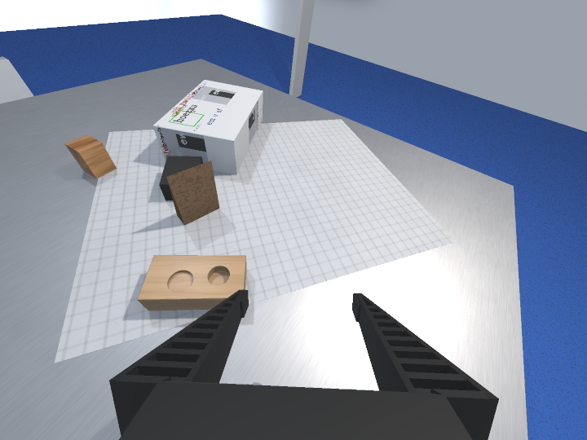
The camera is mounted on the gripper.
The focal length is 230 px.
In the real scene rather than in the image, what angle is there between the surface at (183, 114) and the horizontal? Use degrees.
approximately 0 deg
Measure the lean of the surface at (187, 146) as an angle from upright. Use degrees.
approximately 0 deg
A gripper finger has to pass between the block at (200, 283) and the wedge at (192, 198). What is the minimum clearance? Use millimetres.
approximately 66 mm
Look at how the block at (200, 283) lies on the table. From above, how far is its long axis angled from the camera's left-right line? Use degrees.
approximately 4 deg
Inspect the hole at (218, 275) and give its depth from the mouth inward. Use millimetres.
approximately 11 mm
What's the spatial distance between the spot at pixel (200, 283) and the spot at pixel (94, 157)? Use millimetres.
approximately 269 mm
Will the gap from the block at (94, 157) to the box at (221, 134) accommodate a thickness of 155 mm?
no
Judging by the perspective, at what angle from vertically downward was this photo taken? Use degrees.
approximately 41 deg
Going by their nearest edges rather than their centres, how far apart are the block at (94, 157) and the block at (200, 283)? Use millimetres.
approximately 205 mm
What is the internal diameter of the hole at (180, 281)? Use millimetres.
approximately 25 mm
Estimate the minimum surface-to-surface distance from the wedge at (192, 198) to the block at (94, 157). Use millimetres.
approximately 149 mm
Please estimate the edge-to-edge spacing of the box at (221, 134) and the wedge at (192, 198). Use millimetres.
approximately 67 mm
